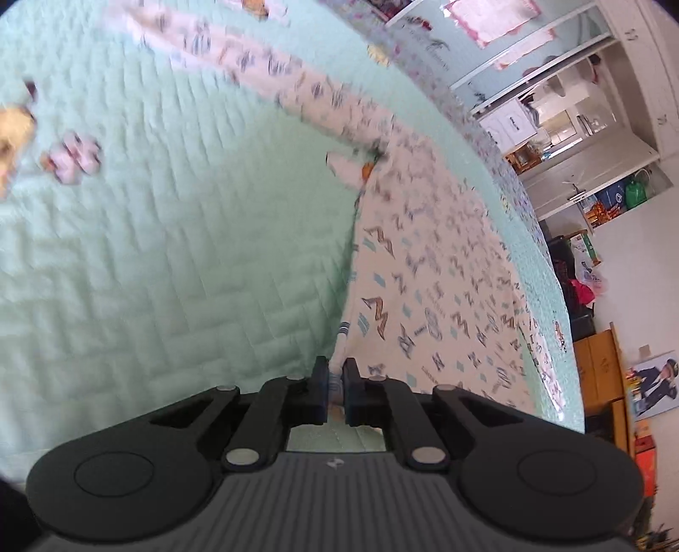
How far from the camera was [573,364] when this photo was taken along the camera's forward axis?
0.862 meters

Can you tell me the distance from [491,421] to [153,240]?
0.170m

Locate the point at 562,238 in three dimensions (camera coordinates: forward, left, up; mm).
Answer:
(1729, -1567, 330)

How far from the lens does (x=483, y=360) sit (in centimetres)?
32.3

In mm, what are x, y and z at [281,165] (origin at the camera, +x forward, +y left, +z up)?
(240, 41, 98)

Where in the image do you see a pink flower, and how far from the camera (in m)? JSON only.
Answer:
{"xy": [74, 159], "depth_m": 0.123}

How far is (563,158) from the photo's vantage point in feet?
8.358

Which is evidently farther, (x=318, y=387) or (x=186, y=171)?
(x=186, y=171)

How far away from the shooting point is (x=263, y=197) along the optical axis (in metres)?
0.214

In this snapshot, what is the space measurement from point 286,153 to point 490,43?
241.5cm

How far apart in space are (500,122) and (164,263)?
8.833ft

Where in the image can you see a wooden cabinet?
(603,374)

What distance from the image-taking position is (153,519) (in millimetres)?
37

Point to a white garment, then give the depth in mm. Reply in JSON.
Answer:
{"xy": [441, 280], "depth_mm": 326}

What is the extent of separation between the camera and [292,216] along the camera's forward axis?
0.227 metres

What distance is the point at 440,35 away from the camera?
5.336 ft

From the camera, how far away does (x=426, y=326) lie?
266 mm

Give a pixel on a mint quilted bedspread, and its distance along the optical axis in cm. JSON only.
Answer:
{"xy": [170, 255], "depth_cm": 15.2}

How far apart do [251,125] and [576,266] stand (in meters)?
2.414

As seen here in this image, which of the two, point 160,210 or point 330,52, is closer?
point 160,210

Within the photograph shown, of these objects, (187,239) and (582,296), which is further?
(582,296)
